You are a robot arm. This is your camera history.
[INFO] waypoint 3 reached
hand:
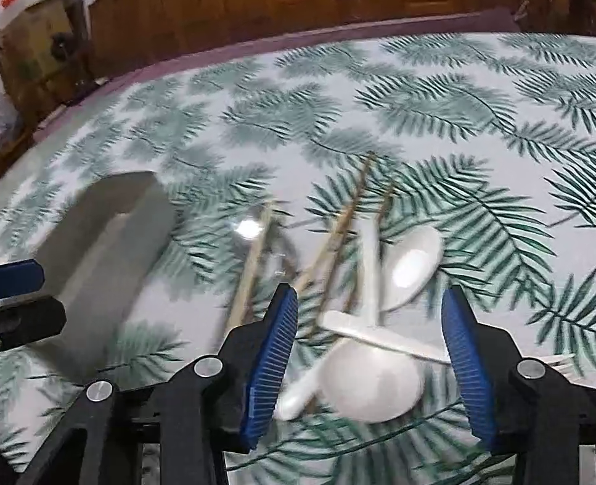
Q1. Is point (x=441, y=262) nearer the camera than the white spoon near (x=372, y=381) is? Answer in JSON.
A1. {"result": false}

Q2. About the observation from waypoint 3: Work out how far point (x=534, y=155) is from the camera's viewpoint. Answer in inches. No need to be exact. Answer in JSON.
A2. {"result_in": 12}

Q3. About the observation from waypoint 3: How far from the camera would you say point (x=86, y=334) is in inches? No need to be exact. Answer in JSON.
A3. {"result_in": 10}

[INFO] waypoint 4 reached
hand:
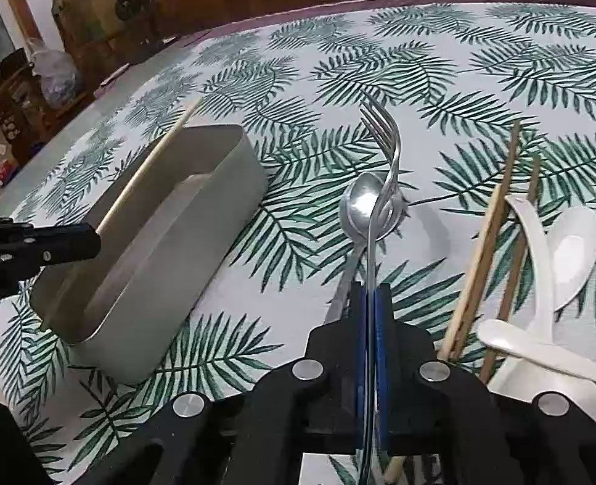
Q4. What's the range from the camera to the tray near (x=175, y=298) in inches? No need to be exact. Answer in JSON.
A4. {"result_in": 9}

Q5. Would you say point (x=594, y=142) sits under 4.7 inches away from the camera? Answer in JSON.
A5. {"result": false}

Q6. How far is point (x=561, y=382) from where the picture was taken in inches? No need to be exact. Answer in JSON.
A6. {"result_in": 5}

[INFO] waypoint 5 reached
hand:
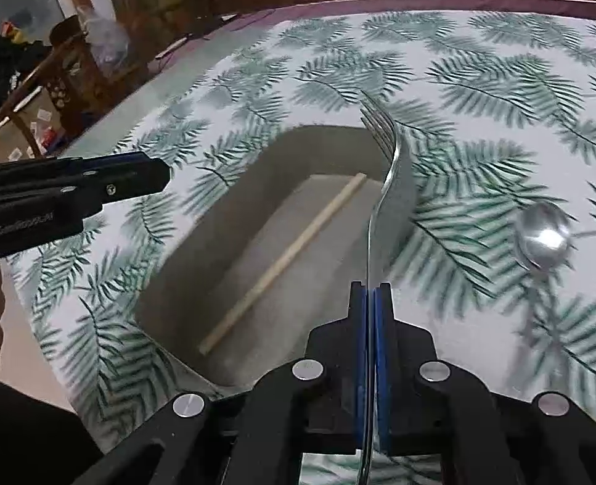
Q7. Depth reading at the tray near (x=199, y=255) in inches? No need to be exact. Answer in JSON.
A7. {"result_in": 11}

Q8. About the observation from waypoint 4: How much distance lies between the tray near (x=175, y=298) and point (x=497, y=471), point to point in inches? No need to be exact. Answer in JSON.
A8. {"result_in": 9}

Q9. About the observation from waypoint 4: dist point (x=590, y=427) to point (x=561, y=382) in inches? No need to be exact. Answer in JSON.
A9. {"result_in": 4}

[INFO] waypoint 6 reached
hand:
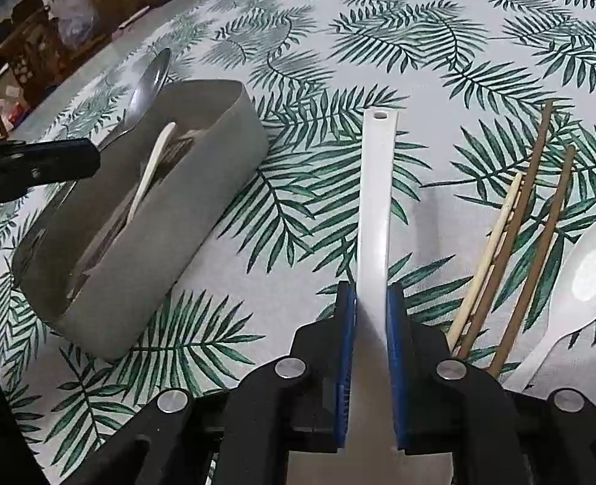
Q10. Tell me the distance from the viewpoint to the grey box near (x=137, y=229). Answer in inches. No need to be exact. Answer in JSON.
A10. {"result_in": 8}

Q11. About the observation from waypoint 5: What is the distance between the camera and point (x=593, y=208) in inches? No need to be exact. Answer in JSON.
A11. {"result_in": 9}

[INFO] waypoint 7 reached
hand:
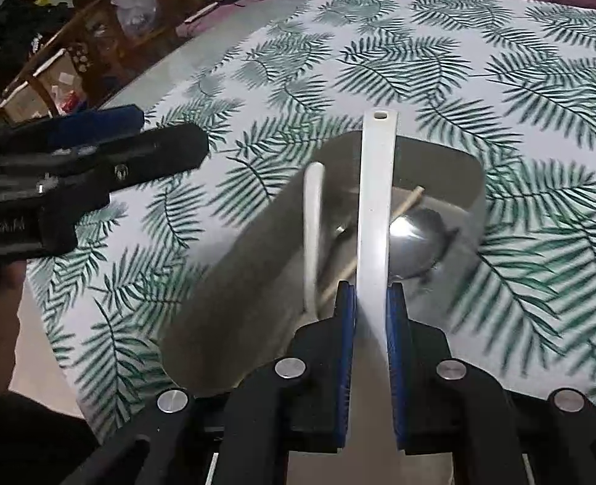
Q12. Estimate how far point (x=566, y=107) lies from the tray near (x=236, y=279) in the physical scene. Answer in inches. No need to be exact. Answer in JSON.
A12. {"result_in": 13}

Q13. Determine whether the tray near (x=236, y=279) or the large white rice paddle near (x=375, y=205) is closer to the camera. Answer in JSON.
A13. {"result": "large white rice paddle"}

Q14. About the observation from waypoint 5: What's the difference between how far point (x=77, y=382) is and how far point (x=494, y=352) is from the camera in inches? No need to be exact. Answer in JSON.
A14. {"result_in": 4}

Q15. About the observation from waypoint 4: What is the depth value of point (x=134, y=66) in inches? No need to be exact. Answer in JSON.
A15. {"result_in": 59}

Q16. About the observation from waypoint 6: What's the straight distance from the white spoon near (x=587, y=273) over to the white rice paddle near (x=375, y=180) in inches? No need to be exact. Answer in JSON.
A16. {"result_in": 4}

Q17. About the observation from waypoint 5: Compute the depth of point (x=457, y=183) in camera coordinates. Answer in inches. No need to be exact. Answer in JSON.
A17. {"result_in": 11}

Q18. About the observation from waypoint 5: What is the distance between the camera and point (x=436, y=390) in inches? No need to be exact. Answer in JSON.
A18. {"result_in": 3}

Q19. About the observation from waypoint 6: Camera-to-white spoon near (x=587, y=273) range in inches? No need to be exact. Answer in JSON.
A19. {"result_in": 5}

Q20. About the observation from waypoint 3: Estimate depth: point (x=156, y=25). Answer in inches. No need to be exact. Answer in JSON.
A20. {"result_in": 59}

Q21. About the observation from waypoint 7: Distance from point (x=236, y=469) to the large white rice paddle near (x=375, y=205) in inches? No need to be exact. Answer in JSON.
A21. {"result_in": 4}

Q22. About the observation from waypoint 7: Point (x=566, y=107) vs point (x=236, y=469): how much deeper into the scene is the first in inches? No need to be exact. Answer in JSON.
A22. {"result_in": 9}

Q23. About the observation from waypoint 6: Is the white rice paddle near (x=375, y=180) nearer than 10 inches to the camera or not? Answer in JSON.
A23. {"result": true}

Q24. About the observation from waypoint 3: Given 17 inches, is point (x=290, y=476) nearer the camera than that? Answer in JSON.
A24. {"result": true}

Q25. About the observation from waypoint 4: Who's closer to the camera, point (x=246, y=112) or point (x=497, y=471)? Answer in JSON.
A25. {"result": "point (x=497, y=471)"}

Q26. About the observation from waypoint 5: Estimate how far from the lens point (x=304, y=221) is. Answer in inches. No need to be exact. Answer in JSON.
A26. {"result_in": 12}

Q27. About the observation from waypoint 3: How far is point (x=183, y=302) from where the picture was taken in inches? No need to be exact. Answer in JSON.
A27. {"result_in": 12}

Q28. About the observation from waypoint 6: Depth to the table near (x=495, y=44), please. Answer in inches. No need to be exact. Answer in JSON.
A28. {"result_in": 11}

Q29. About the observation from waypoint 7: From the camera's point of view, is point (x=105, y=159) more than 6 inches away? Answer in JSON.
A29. {"result": false}

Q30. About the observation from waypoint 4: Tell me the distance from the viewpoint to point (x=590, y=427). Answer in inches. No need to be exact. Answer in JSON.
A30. {"result_in": 2}

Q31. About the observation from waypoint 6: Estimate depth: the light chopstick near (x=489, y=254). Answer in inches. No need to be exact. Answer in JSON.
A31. {"result_in": 7}

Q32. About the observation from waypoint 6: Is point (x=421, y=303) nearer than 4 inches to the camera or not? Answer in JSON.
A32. {"result": false}

